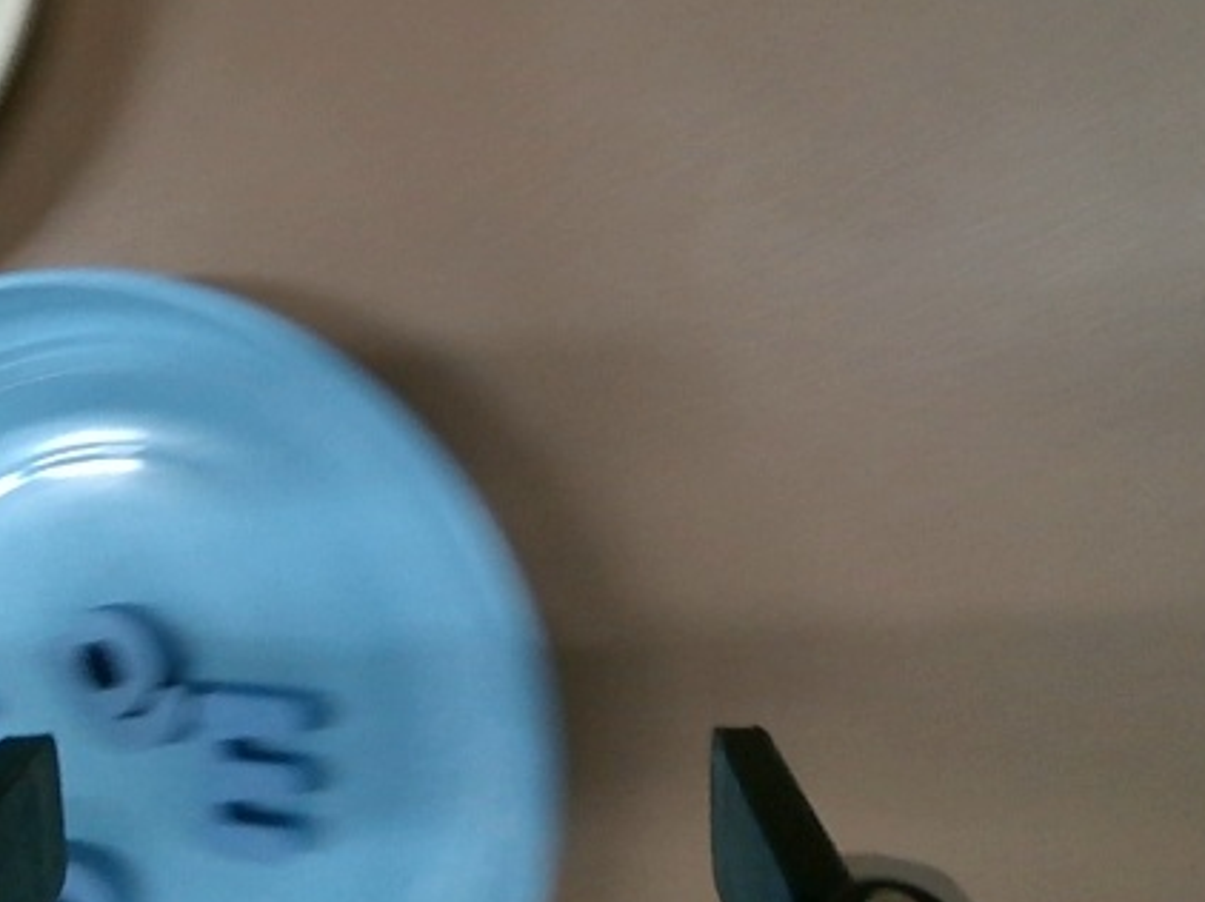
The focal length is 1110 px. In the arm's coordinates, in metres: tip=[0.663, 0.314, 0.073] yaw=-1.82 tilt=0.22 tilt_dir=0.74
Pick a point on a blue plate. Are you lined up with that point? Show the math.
Blue plate: at (95, 509)
Spot straight below the gripper: (465, 627)
Offset right in the picture ≈ -0.086 m
Offset up in the picture ≈ 0.022 m
Picture right, in the arm's axes = (cos(yaw), sin(yaw)) = (cos(-1.82), sin(-1.82)) = (-0.247, -0.969)
Picture up, in the arm's axes = (-sin(yaw), cos(yaw)) = (0.969, -0.247)
Move = offset right * picture right + offset up * picture up = -0.086 * (-0.247, -0.969) + 0.022 * (0.969, -0.247) = (0.043, 0.078) m
New position = tip + move = (0.663, 0.314) + (0.043, 0.078) = (0.706, 0.392) m
Distance to move = sqrt(0.043^2 + 0.078^2) = 0.089 m
Lined up (within 0.02 m)? 0.089 >= 0.02, so no
